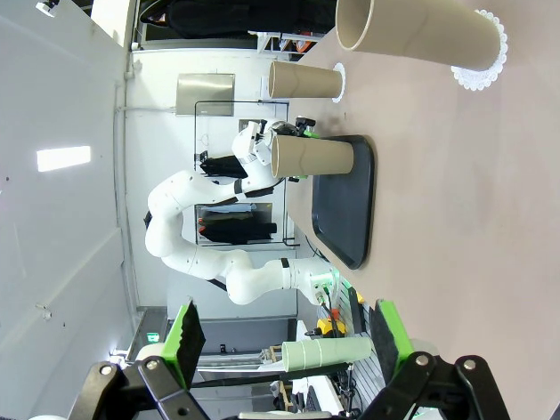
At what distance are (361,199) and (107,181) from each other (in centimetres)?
372.1

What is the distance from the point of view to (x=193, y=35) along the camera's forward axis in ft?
7.303

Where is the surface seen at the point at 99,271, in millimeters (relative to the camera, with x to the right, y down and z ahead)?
(-2043, 685, 3187)

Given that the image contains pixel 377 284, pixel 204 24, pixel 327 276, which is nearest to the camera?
pixel 377 284

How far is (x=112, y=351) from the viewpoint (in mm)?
3307

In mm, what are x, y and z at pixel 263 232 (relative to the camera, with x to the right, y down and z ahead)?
(-217, 307, 4337)

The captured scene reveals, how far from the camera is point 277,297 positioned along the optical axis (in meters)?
5.084

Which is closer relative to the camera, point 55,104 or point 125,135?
point 55,104

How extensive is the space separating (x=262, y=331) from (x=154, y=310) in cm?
182.1

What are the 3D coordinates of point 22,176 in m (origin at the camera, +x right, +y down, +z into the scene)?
(-1.788, -0.249, 1.717)

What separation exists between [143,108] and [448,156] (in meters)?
4.344

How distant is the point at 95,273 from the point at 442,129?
11.792 feet

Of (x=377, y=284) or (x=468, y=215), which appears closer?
(x=468, y=215)

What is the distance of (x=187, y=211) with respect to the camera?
4243mm

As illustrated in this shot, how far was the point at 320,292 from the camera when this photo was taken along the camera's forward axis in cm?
112.2

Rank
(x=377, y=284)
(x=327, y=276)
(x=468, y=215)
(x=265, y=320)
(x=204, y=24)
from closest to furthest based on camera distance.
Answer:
(x=468, y=215) < (x=377, y=284) < (x=327, y=276) < (x=204, y=24) < (x=265, y=320)

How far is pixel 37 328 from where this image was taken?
1756mm

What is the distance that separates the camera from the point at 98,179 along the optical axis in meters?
3.213

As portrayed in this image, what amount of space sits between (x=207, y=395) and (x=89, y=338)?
140.8 centimetres

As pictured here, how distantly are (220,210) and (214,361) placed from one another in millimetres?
2142

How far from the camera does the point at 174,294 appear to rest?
4.653 meters

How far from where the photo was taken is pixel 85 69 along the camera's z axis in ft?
8.449

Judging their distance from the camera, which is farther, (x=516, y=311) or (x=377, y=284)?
(x=377, y=284)
